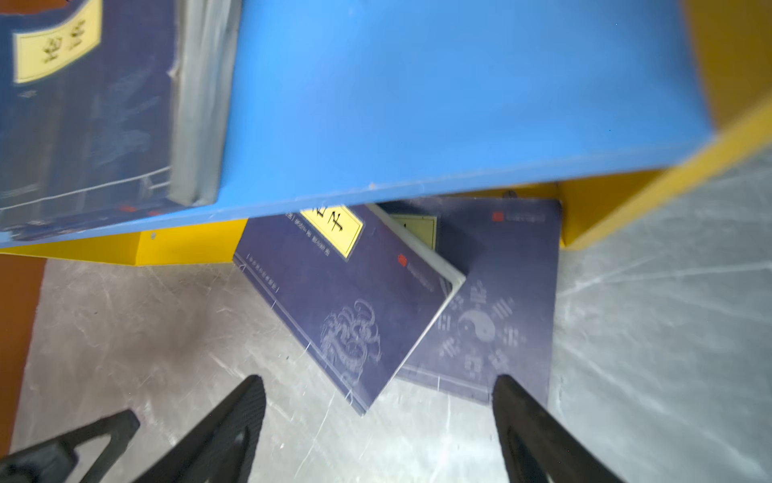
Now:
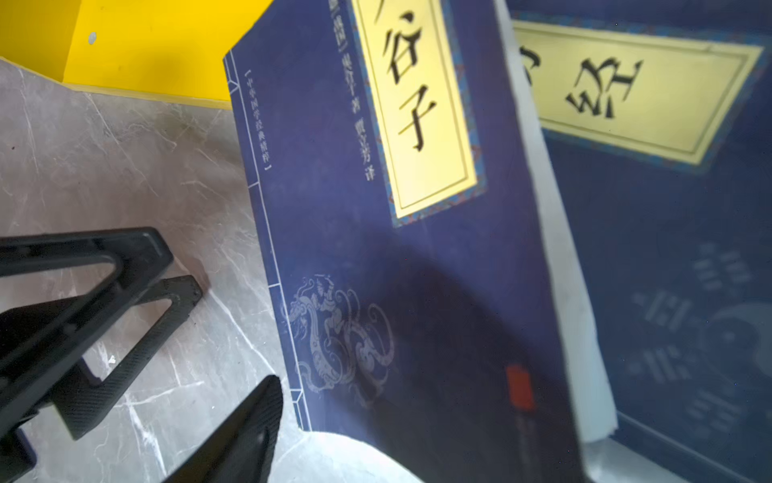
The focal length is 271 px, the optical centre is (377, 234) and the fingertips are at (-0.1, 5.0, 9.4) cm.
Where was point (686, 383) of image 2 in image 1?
[460, 354]
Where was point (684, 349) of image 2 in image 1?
[454, 338]
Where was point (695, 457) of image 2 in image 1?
[470, 388]
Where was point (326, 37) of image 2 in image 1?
[292, 228]
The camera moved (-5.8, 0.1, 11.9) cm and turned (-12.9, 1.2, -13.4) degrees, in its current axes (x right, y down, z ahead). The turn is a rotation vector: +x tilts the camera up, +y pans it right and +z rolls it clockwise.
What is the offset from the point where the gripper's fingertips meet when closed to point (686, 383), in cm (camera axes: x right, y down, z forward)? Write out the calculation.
In image 1: (460, 354)
Lens distortion: small
Corrected for the turn = (460, 354) rotated by (12.9, -1.2, 13.4) degrees = (427, 300)
Shift in x = 427 - 686 = -259 px
Pixels from centre = 427 - 377 = 50 px
Depth = (focal length * move right - pixels from centre * move ahead) / shift = (271 * (-5.8) - 50 * 11.9) / (-259) = (-1571.8 - 595) / (-259) = -2166.8 / (-259) = 8.4 cm
Right of the camera ≈ 9.6 cm
Down from the camera ≈ 4.3 cm
Offset = (right, down, depth) - fingertips = (9.6, 4.3, 8.4) - (-0.1, 5.0, 9.4) = (9.7, -0.7, -1.0) cm
Between the fingers? no
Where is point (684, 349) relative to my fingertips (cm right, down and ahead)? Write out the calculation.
In image 1: (454, 338)
Lens distortion: small
Corrected for the turn = (454, 338) rotated by (12.9, -1.2, 13.4) degrees = (426, 286)
Shift in x = 426 - 684 = -258 px
Pixels from centre = 426 - 377 = 49 px
Depth = (focal length * move right - pixels from centre * move ahead) / shift = (271 * (-5.8) - 49 * 11.9) / (-258) = (-1571.8 - 583.1) / (-258) = -2154.9 / (-258) = 8.4 cm
Right of the camera ≈ 9.6 cm
Down from the camera ≈ 3.3 cm
Offset = (right, down, depth) - fingertips = (9.6, 3.3, 8.4) - (-0.1, 5.0, 9.4) = (9.7, -1.7, -1.0) cm
Between the fingers? no
